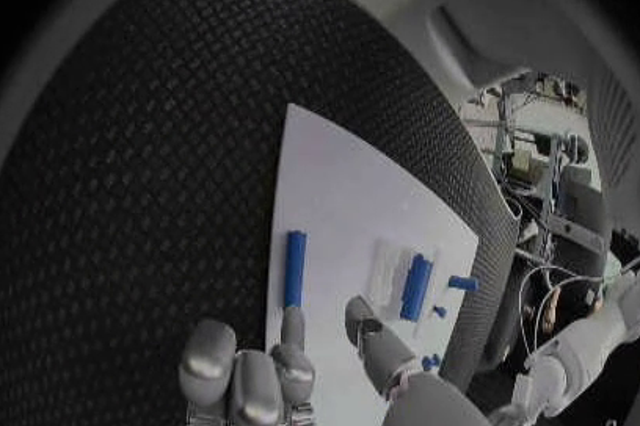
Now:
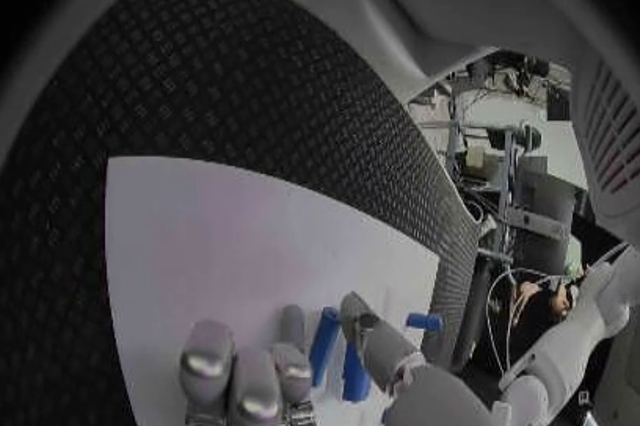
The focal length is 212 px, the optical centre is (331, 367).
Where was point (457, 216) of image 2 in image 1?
[496, 209]
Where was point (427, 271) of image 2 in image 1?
[466, 249]
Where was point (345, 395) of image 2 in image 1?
[400, 317]
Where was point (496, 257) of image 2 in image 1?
[536, 261]
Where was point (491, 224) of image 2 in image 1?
[534, 229]
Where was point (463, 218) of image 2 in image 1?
[503, 212]
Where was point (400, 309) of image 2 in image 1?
[442, 272]
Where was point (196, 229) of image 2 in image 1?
[325, 171]
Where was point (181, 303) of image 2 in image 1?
[310, 212]
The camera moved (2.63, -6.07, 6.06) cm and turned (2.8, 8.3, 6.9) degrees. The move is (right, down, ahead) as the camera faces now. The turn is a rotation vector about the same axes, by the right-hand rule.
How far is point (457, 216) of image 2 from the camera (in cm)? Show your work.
In image 1: (496, 209)
Lens distortion: too large to triangulate
Depth by eye ≈ 34.1 cm
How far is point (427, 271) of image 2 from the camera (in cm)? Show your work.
In image 1: (466, 249)
Lens distortion: too large to triangulate
Depth by eye ≈ 28.8 cm
